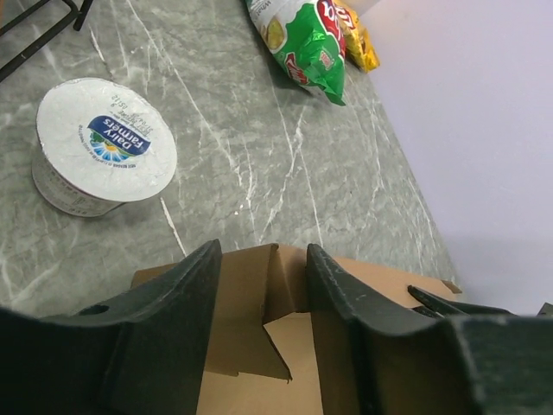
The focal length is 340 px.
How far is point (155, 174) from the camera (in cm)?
19.3
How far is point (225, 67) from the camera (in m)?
0.38
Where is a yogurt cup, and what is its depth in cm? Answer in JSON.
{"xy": [106, 155], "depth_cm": 17.9}
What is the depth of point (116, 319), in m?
0.07
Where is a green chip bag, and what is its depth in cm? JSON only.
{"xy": [300, 30], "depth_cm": 37.6}
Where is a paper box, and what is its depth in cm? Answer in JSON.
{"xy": [262, 336], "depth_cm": 13.6}
